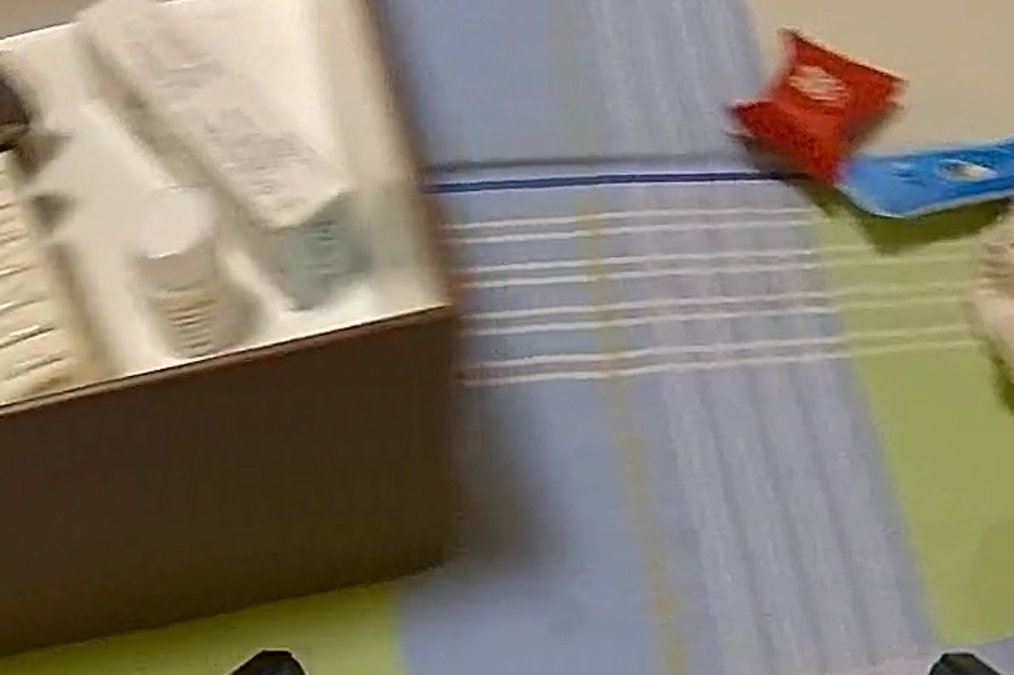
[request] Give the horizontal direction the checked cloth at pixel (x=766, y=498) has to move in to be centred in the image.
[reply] left
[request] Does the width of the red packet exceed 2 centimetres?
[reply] yes
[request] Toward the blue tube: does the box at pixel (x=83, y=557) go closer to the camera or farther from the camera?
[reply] farther
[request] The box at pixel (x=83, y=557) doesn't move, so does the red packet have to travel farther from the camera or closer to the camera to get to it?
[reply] closer
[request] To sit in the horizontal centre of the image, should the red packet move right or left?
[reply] left
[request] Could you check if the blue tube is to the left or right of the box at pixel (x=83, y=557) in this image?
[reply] right
